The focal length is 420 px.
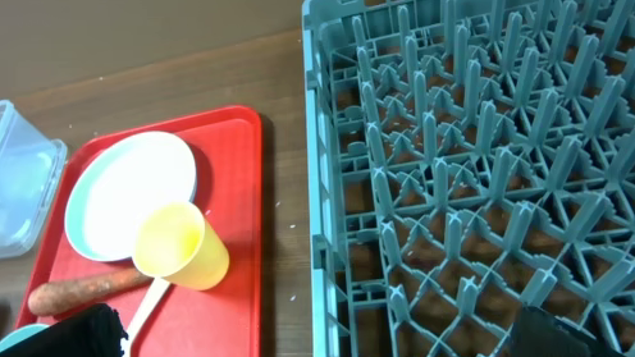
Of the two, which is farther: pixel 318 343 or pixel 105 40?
pixel 105 40

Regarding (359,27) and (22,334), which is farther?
(359,27)

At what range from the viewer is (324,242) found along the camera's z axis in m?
0.346

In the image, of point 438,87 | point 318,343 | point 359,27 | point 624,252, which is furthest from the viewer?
point 359,27

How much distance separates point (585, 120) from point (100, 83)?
705 millimetres

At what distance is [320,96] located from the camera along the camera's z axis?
1.466 feet

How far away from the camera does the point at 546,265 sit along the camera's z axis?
0.360 meters

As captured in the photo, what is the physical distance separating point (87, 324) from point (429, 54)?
0.513 m

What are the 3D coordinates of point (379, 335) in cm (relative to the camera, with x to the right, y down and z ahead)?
(5.6, 14.3, 37.8)

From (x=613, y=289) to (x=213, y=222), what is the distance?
0.390 meters

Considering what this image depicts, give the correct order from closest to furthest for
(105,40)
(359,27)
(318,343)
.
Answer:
(318,343), (359,27), (105,40)

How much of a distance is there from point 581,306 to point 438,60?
0.302 metres

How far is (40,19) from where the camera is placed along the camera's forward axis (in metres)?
0.609

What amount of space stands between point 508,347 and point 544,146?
7.76 inches

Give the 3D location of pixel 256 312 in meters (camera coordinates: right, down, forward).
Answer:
(-0.059, 0.131, 0.407)

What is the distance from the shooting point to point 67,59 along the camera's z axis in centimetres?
67.5

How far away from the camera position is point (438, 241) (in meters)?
0.411

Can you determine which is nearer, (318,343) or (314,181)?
(318,343)

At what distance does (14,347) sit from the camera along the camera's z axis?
7.0cm

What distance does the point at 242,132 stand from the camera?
55.0 cm

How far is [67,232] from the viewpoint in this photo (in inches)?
20.17

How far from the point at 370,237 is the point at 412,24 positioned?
0.961 feet

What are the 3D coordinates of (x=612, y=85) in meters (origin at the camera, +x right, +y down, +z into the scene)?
(0.256, -0.081, 0.358)
